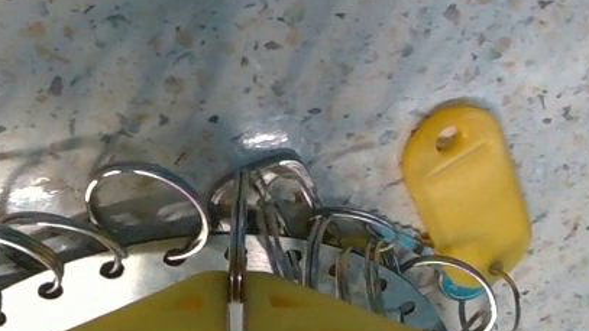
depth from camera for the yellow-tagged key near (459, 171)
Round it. 12 cm or so.
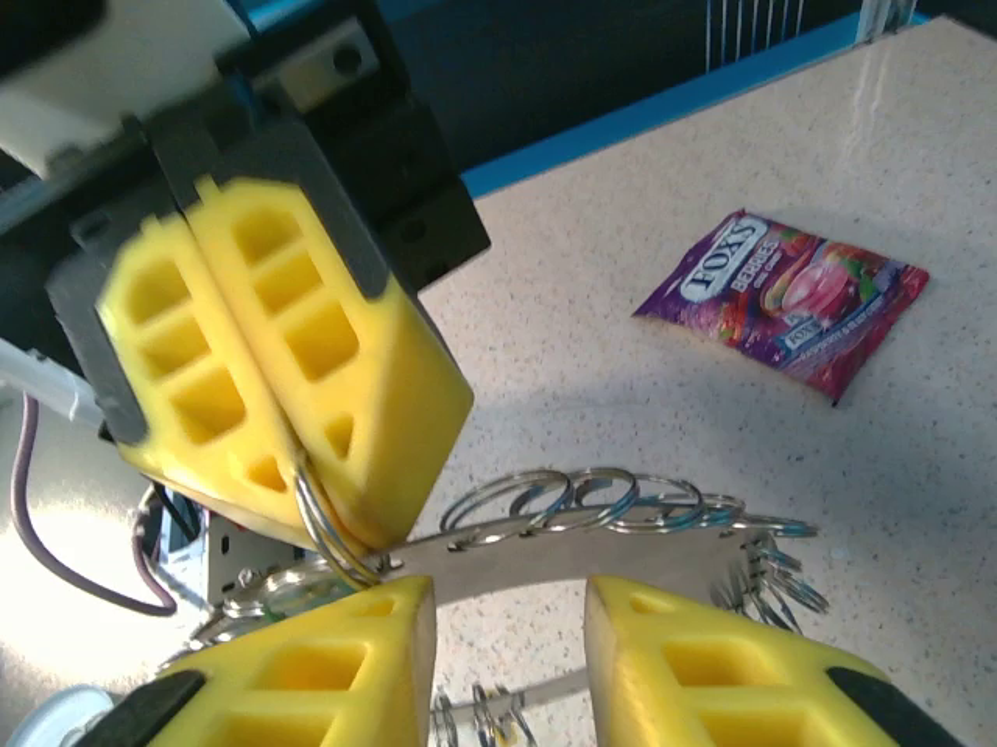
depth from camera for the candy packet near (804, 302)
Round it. 43 cm or so.
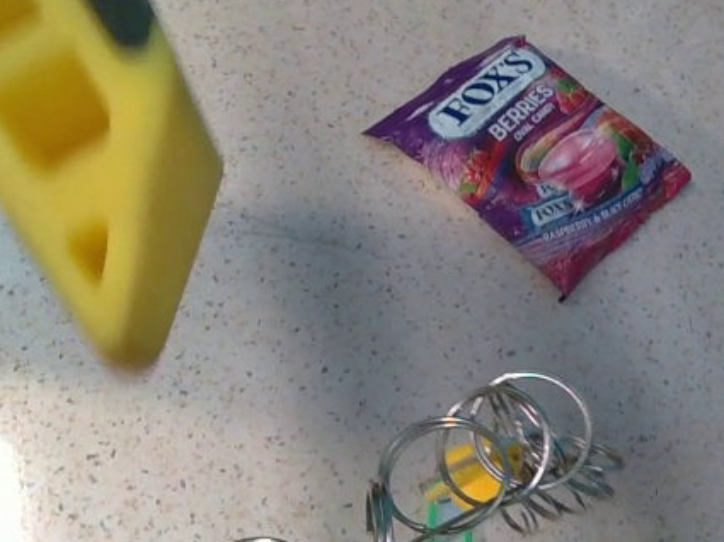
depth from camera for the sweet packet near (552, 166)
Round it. 40 cm or so.
